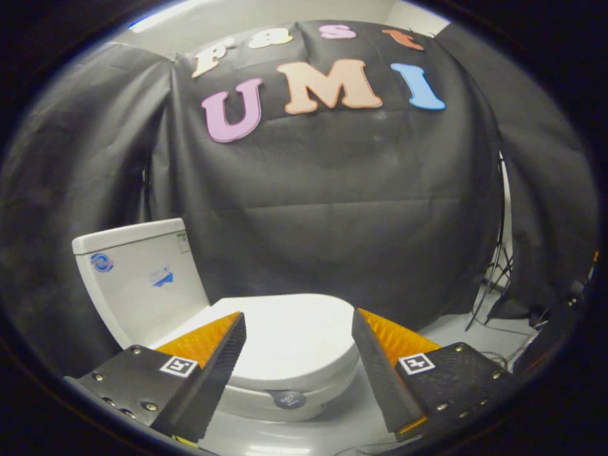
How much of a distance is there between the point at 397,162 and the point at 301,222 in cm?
41.7

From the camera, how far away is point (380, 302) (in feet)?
2.28

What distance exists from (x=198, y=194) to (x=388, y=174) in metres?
0.75

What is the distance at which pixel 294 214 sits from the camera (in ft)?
2.38

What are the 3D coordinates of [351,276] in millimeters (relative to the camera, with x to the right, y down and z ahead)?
(171, 197, 709)

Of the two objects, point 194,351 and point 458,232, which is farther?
point 458,232

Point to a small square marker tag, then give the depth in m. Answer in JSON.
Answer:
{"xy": [179, 366], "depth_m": 0.059}

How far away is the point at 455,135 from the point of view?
0.56 metres

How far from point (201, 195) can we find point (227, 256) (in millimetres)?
317

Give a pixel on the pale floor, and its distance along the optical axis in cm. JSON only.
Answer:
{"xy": [455, 330], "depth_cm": 59.7}

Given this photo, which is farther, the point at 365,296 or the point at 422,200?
the point at 365,296

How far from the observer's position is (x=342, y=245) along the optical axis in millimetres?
704

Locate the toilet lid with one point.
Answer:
(296, 339)

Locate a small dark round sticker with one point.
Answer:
[288,399]

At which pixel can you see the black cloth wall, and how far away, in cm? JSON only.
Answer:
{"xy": [334, 215], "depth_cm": 70.1}

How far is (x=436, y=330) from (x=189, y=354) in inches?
36.86

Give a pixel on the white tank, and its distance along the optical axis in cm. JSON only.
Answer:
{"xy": [141, 285], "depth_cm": 36.3}

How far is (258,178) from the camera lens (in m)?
0.74

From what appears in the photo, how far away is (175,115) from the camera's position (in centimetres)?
75.7

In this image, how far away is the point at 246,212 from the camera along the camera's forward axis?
76.1cm

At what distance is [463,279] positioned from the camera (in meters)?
0.63

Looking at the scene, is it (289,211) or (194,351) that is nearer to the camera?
(194,351)

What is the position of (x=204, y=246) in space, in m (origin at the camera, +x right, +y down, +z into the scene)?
(-0.424, 0.088, 0.810)
